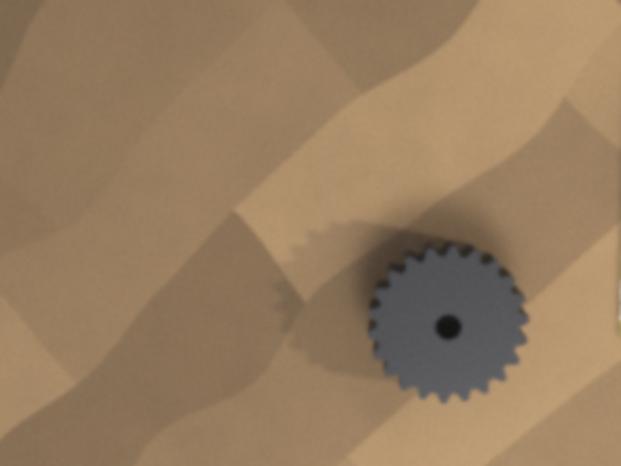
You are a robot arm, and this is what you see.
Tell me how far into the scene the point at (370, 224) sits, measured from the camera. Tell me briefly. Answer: Its depth is about 22.3 cm.
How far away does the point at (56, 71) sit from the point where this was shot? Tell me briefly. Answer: It's 22.9 cm away.
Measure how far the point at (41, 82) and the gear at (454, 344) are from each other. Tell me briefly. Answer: Close to 15.2 cm.
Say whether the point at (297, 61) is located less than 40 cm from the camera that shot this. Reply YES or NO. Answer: YES
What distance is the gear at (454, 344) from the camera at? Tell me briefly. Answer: It's roughly 20.9 cm from the lens.
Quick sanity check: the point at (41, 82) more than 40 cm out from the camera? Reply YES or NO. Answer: NO
